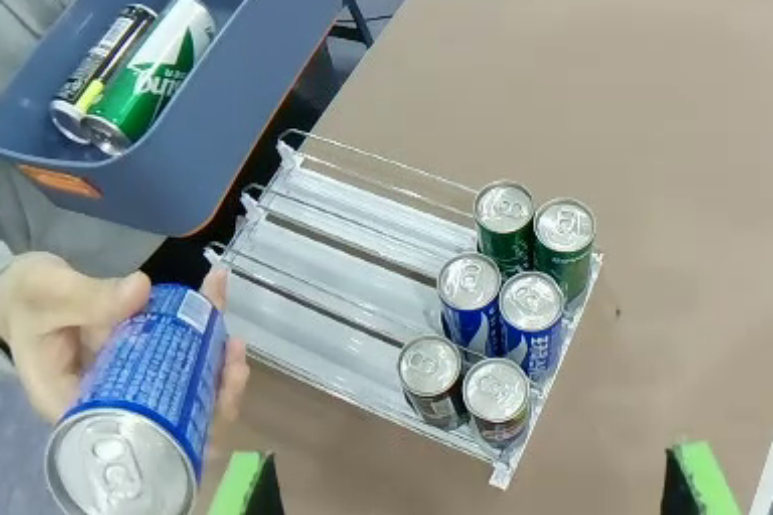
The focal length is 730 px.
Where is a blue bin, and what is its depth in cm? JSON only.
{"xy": [214, 103], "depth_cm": 49.2}
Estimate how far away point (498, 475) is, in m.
0.624
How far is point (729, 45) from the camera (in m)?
0.875
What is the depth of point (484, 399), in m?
0.546
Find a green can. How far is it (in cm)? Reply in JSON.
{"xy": [137, 93], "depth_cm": 50.1}
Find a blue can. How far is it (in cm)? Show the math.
Position in the image: (532, 300)
Endpoints: (502, 327), (560, 327)
Size in the image = 560 − 502 = 58 px
Real size ≈ 4.6 cm
Depth = focal length × real size ÷ size in the image = 730 × 4.6 ÷ 58 = 57.9 cm
